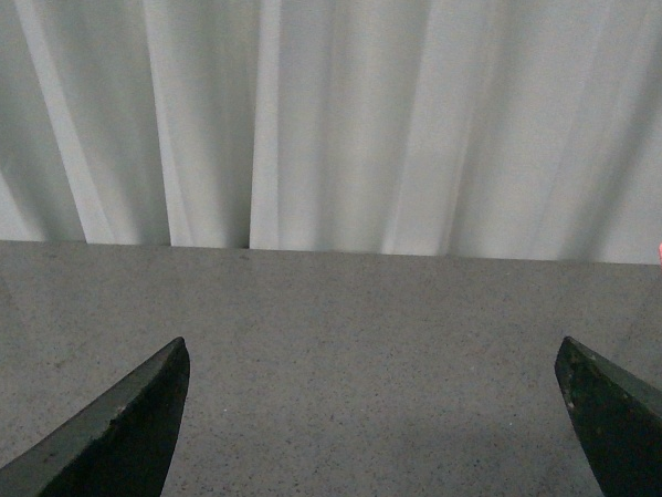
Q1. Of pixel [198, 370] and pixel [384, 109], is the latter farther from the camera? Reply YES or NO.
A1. YES

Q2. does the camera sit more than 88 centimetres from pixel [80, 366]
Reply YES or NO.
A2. NO

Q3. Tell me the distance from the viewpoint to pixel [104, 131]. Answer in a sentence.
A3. Pixel [104, 131] appears at a camera distance of 58.8 centimetres.

